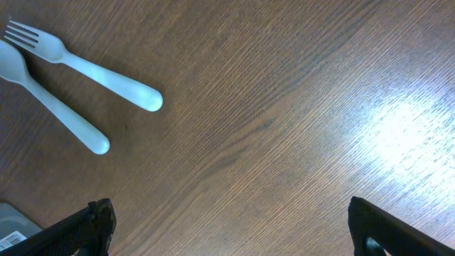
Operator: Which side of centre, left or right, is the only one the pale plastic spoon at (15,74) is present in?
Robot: left
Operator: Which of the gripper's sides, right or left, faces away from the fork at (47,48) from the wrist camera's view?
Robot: right
